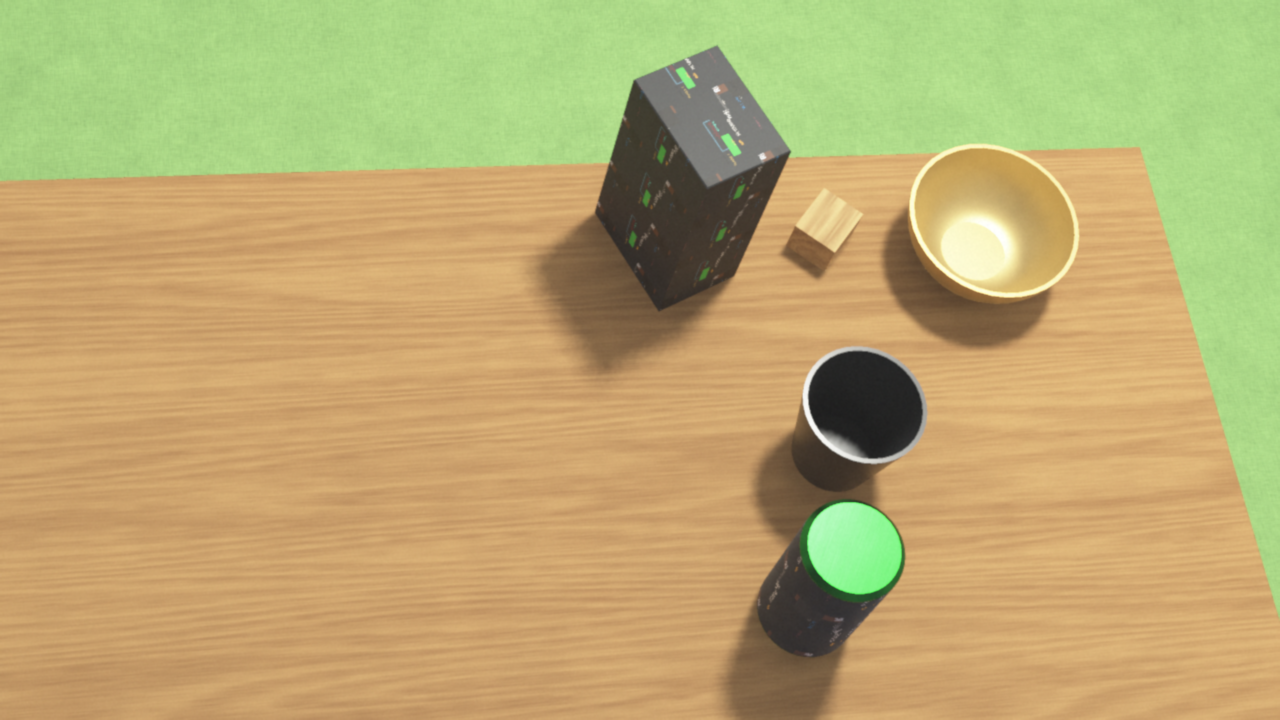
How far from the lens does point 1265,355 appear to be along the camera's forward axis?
2.32m

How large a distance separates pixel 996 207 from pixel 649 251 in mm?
284

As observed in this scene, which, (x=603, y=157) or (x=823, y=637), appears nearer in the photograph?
(x=823, y=637)

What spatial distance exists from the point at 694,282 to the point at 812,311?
94mm

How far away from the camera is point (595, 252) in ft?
4.29

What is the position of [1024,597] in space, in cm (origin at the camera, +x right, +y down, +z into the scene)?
(26.1, 16.1, 124.6)

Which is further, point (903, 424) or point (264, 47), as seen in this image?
point (264, 47)

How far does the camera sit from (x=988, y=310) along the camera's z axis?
134.1 centimetres

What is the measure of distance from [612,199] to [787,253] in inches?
5.55

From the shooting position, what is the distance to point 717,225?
120.9 centimetres

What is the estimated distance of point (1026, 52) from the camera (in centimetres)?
246.4

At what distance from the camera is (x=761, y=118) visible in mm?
1174

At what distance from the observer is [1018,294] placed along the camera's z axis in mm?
1291

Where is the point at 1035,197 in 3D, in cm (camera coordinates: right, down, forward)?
(29.2, -12.0, 135.6)

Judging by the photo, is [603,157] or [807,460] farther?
[603,157]

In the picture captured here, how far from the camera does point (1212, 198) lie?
2.41m

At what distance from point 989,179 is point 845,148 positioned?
3.251 feet

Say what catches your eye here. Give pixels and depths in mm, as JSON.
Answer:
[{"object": "can", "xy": [830, 577], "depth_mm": 1095}, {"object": "block", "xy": [824, 229], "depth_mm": 1313}]
